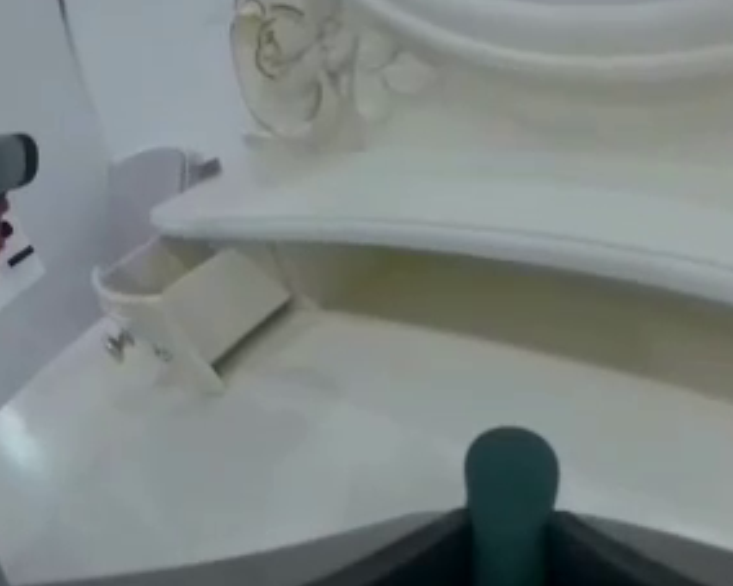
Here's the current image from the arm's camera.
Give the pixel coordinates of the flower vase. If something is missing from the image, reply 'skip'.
skip
Quick one: depth of pixel column 174, row 210 in centimetres?
Approximately 34.5 centimetres
